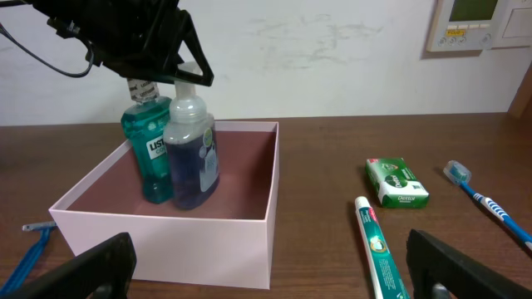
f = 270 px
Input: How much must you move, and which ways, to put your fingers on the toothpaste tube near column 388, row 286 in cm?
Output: right by 11.3, then down by 14.3, then forward by 9.8
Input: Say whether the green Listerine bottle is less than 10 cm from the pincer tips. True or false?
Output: False.
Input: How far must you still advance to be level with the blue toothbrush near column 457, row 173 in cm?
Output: 27.0
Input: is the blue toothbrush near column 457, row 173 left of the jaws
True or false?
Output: False.
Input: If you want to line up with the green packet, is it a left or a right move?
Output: right
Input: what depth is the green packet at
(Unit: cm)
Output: 34.0
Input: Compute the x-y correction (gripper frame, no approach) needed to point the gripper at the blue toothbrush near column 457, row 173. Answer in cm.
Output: right by 28.1, then down by 12.3
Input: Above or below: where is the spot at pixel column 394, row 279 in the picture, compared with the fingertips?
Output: Below.
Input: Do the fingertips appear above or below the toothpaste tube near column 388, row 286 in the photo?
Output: Above.
